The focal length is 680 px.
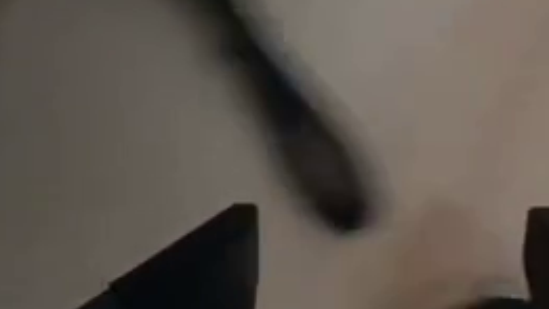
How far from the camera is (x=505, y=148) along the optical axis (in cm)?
18.7

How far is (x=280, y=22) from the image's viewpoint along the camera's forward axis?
17.0cm

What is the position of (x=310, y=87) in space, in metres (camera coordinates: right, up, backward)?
(0.009, 0.017, -0.172)

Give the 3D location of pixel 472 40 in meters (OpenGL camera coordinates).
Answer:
(0.055, 0.032, -0.184)

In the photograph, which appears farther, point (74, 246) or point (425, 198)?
point (425, 198)

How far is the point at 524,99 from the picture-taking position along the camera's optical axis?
18.8 centimetres

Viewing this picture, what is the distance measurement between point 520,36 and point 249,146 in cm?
8.5

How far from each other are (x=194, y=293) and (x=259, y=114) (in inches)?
3.80

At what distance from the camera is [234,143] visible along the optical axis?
0.551 feet

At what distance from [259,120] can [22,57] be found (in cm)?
5.5

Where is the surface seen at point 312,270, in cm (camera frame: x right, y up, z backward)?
(1.0, -2.9, -17.3)

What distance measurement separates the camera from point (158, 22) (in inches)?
6.42

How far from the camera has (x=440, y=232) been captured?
0.182 metres

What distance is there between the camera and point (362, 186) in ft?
0.562

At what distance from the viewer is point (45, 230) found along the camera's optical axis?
6.22 inches

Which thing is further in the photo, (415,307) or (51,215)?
(415,307)

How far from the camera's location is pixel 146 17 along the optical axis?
0.162m

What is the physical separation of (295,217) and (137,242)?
0.038 m

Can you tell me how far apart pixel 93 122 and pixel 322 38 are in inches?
2.34

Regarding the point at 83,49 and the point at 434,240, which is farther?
the point at 434,240

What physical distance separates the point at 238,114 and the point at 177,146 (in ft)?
0.054
